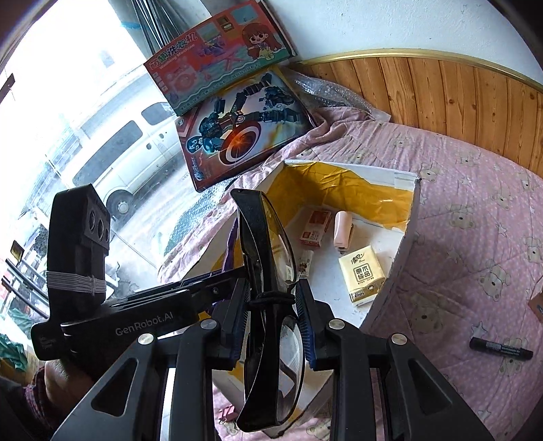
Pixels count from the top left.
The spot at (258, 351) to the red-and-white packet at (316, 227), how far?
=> Just about 29 centimeters.
